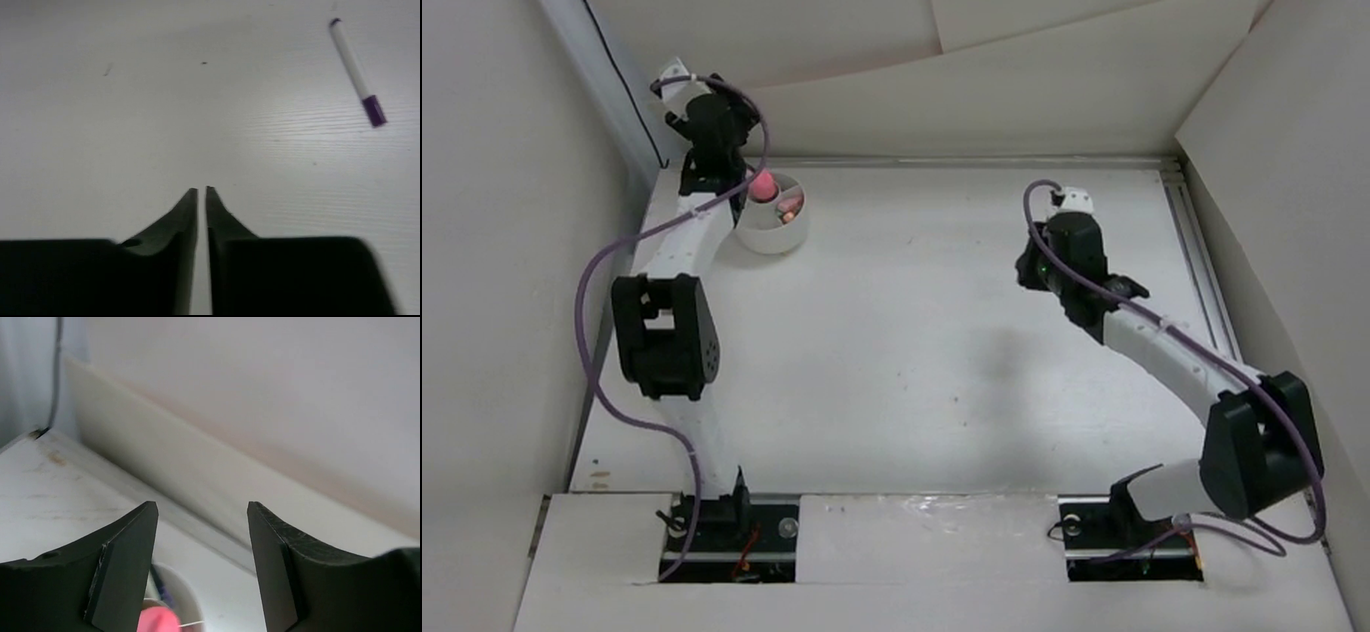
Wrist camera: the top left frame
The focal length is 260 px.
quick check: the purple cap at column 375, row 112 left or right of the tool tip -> right
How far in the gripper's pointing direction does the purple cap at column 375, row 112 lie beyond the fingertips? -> 121 millimeters
